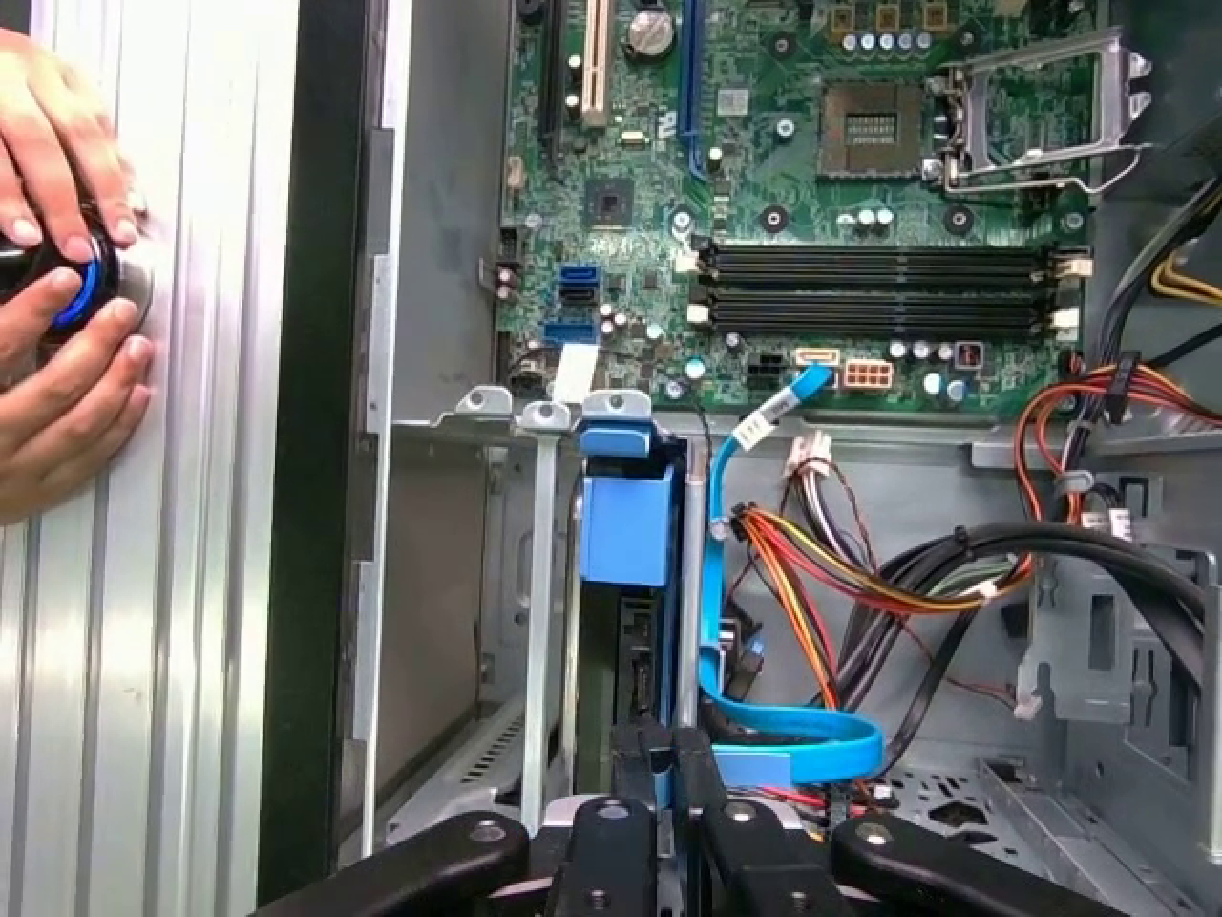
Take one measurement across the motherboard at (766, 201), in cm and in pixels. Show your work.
Actual size: about 24.6 cm
Endpoints: (505, 194), (1089, 210)
Apparent size = sqrt((1089 - 505)^2 + (210 - 194)^2) = 584 px
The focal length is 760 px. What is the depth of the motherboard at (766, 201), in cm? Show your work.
Distance = focal length * actual size / apparent size = 760 * 24.6 / 584 = 32.0 cm
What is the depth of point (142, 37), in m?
0.388
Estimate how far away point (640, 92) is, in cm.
33.3
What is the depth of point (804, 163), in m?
0.321
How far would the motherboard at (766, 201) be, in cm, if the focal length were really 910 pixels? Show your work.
Distance = focal length * actual size / apparent size = 910 * 24.6 / 584 = 38.3 cm
